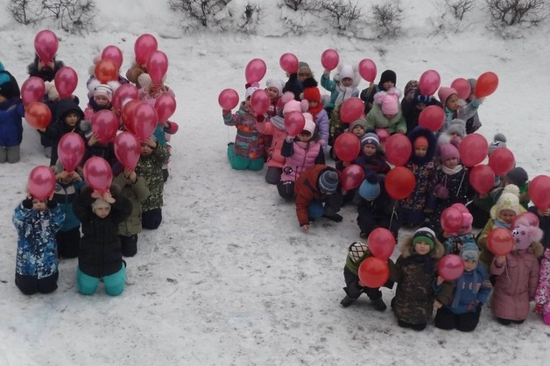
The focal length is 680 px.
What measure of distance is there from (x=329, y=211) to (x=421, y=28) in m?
6.76

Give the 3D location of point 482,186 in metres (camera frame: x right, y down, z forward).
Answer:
(2.22, 0.04, 7.26)

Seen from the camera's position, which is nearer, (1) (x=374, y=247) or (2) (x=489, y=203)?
(1) (x=374, y=247)

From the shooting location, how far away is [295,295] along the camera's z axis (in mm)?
6496

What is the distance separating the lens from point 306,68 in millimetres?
8945

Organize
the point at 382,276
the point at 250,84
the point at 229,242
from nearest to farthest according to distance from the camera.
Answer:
1. the point at 382,276
2. the point at 229,242
3. the point at 250,84

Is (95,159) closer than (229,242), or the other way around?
(95,159)

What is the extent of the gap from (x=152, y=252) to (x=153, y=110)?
148cm

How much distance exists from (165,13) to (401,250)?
8.13 m

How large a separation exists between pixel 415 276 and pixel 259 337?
1.48 metres

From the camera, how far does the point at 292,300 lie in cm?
641

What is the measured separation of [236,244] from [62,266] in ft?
5.87

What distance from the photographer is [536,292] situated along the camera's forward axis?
6.27 m

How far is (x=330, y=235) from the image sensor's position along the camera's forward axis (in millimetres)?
7637

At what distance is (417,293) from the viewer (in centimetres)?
605

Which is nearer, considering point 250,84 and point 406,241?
point 406,241

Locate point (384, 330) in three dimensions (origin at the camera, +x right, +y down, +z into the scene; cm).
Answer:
(99, 133, 610)

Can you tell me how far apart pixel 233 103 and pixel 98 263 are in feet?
10.3

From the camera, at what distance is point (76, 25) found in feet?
39.4

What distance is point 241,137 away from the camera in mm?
8820

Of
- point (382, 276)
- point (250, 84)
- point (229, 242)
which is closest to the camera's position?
point (382, 276)

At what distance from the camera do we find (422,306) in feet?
19.9

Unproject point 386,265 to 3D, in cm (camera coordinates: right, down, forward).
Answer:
(96, 71, 582)
